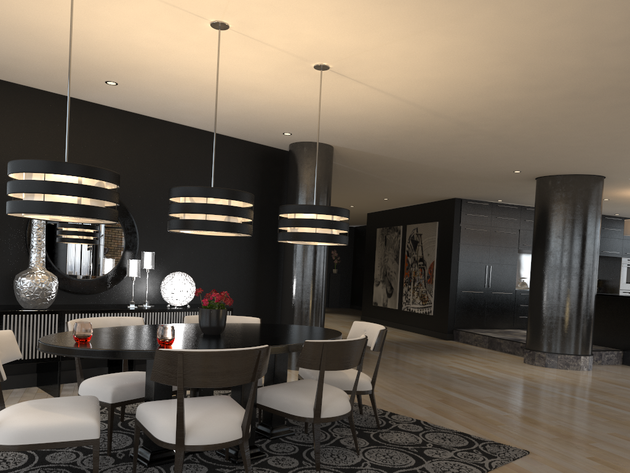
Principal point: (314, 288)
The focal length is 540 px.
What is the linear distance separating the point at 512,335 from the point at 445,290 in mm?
1535

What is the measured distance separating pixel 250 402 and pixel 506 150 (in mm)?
4915

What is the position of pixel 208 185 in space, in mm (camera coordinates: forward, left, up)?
(6222, 1223, 1178)

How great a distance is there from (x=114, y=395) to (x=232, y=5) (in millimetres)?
2429

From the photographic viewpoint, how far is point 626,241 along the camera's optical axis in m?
12.0

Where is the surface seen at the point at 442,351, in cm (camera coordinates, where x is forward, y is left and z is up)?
(881, -206, -103)

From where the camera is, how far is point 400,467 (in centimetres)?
339

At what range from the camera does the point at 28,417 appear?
2.63 meters

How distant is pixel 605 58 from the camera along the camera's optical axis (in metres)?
3.65

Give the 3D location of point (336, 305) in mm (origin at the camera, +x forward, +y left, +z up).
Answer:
(17915, -700, -566)

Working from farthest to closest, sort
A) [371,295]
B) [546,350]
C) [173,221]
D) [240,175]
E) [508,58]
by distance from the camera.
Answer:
[371,295], [546,350], [240,175], [508,58], [173,221]

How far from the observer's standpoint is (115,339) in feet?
10.0

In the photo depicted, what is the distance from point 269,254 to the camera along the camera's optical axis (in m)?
6.89

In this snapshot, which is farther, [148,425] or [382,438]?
[382,438]

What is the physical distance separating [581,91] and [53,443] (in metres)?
4.41

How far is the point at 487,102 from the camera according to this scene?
4.69 metres

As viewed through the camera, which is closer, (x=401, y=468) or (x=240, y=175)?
(x=401, y=468)

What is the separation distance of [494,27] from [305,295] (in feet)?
12.6

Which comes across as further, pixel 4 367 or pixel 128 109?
pixel 128 109

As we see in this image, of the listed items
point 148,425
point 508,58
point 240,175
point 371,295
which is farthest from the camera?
point 371,295

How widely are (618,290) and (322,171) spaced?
8.76 meters

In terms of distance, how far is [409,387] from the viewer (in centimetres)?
589

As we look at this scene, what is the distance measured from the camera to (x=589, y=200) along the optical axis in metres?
7.56
